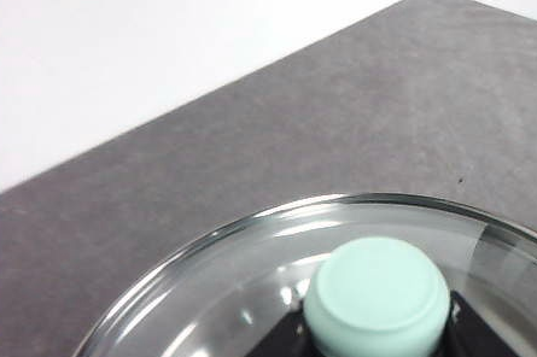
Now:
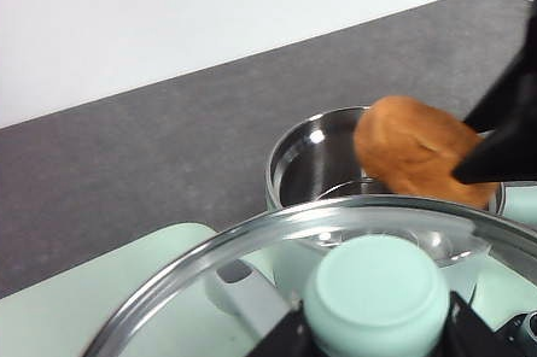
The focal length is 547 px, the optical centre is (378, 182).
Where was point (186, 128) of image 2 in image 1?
[35, 270]
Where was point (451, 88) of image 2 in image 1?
[412, 135]
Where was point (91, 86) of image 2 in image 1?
out of view
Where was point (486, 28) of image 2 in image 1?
[436, 44]
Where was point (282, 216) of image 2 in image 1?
moved
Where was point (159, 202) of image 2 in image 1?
out of view
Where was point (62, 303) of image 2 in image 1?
out of view
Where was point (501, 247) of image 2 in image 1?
moved
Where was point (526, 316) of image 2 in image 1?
out of view
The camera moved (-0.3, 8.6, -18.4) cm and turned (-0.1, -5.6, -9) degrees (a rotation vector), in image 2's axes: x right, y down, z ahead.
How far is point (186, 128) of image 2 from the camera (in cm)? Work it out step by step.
In image 1: (35, 270)
Lens distortion: small
With the camera's turn undone = (35, 270) rotated by (0.1, 5.6, 9) degrees = (97, 217)
Parallax in x = 97 - 186 = -89 px
Pixels from centre = 97 - 378 = -281 px
Depth = (focal length · move right - pixels from centre · move ahead) / parallax = (547 · (-0.3) - (-281) · (-18.4)) / (-89) = (-164.1 - 5170.4) / (-89) = -5334.5 / (-89) = 59.9 cm
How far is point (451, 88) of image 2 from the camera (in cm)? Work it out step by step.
In image 1: (412, 135)
Lens distortion: small
With the camera's turn undone = (412, 135) rotated by (0.1, 5.6, 9) degrees = (473, 144)
Parallax in y = 144 - 88 = 56 px
Pixels from centre = 144 - 182 = -38 px
Depth = (focal length · move down - pixels from centre · move ahead) / parallax = (547 · 8.6 - (-38) · (-18.4)) / 56 = (4704.2 - 699.2) / 56 = 4005 / 56 = 71.5 cm
